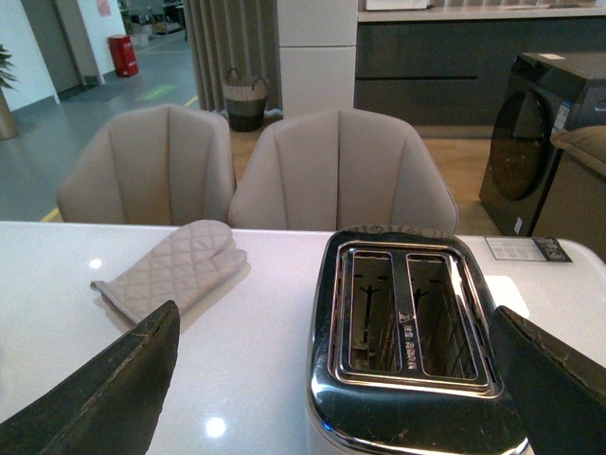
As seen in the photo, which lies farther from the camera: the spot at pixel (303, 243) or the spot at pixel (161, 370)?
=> Comparing the spot at pixel (303, 243) with the spot at pixel (161, 370), the object at greater depth is the spot at pixel (303, 243).
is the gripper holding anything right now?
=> no, nothing between its fingers
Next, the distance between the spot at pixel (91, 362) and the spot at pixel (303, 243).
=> As the crow flies, the spot at pixel (91, 362) to the spot at pixel (303, 243) is 26 in.
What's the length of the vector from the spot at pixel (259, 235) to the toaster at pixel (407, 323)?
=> The distance separating the spot at pixel (259, 235) and the toaster at pixel (407, 323) is roughly 20 in.
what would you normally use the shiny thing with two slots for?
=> toasting bread
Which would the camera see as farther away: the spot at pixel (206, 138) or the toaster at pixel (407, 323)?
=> Of the pair the spot at pixel (206, 138) and the toaster at pixel (407, 323), the one farther out is the spot at pixel (206, 138).
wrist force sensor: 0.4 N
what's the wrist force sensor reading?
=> 0.4 N
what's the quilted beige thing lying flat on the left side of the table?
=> it's an oven mitt.
